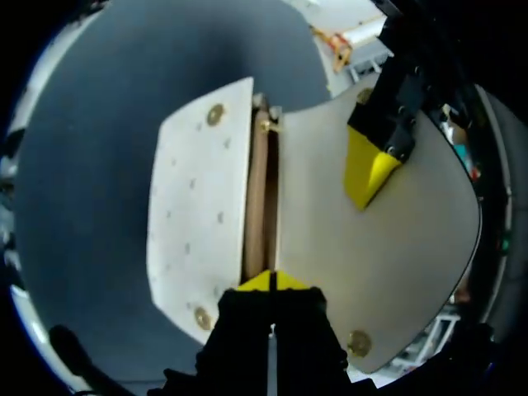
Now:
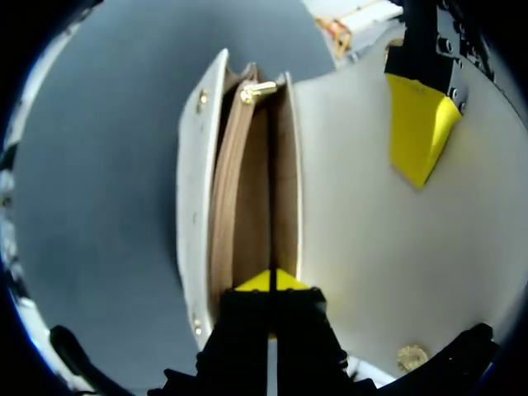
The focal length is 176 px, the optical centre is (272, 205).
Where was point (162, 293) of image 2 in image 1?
[146, 286]
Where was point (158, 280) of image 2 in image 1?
[144, 273]
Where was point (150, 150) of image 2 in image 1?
[145, 156]
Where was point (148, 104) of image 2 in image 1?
[145, 113]
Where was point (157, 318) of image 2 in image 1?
[140, 310]
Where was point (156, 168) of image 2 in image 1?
[148, 172]
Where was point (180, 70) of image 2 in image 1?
[176, 82]
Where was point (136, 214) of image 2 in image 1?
[128, 212]
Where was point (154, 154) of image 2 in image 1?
[148, 160]
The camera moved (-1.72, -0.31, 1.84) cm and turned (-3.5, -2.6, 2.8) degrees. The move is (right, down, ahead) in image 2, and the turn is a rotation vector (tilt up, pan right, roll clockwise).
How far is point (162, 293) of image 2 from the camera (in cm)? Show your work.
In image 1: (146, 286)
Lens distortion: too large to triangulate
Estimated depth: about 14.9 cm
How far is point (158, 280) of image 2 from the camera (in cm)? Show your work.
In image 1: (144, 273)
Lens distortion: too large to triangulate
Estimated depth: about 14.9 cm
